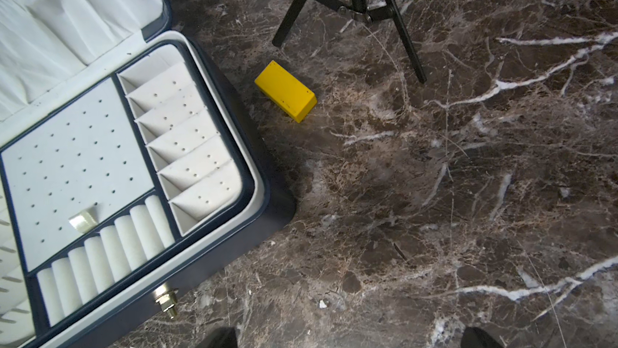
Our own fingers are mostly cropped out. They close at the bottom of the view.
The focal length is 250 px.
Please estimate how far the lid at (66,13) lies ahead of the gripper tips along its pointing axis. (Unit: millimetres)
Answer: 143 mm.
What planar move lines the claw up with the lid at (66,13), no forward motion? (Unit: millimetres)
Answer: Left by 197 mm and up by 118 mm.
